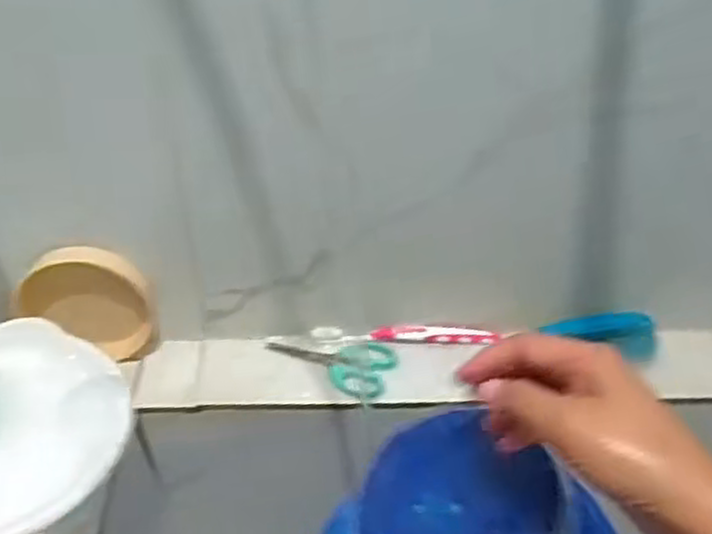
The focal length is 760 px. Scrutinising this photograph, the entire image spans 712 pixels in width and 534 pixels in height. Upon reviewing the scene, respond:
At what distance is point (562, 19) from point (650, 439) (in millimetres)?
337

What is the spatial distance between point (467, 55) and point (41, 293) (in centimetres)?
41.9

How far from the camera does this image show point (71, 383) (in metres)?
0.596

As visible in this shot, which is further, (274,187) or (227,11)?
(274,187)

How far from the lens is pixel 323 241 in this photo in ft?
2.242

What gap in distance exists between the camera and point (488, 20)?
1.861 ft

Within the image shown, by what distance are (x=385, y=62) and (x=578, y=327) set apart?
32.3 cm

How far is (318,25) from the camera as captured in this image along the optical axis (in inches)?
22.65

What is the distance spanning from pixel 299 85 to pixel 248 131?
2.20 inches

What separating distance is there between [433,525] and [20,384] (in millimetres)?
356

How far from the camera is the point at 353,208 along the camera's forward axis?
0.663 metres

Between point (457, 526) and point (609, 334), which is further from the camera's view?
point (609, 334)

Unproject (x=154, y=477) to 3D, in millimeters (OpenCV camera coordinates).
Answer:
(-193, 201, 719)

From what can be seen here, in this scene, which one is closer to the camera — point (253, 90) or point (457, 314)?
point (253, 90)

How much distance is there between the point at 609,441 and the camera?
1.099 ft

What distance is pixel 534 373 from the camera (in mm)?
379

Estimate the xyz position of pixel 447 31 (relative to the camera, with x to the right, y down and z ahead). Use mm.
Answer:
(69, -178, 577)

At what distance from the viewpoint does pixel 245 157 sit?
2.056 feet

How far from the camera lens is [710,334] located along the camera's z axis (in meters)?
0.747

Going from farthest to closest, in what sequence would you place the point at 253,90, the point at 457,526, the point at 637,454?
the point at 253,90
the point at 457,526
the point at 637,454

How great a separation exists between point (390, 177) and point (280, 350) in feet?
0.671

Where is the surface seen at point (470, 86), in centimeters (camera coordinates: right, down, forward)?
(8.9, -14.1, 59.6)

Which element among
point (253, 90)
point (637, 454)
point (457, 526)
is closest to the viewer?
point (637, 454)
